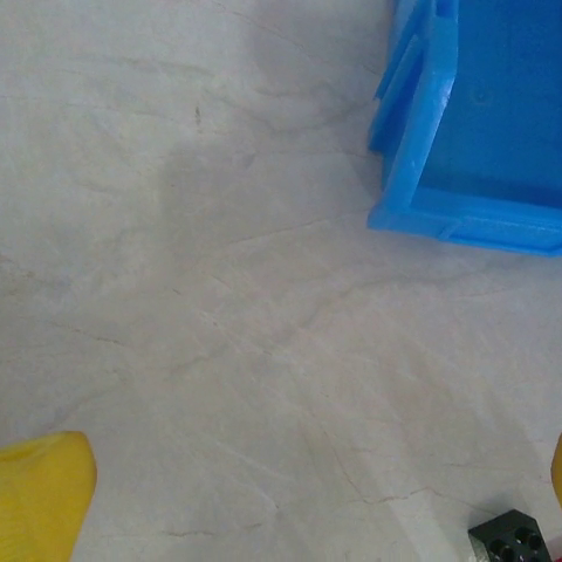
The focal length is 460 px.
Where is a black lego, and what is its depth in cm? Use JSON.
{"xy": [519, 541], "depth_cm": 23.4}
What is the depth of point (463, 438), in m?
0.260
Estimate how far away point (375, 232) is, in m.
0.278
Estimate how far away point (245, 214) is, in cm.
26.8
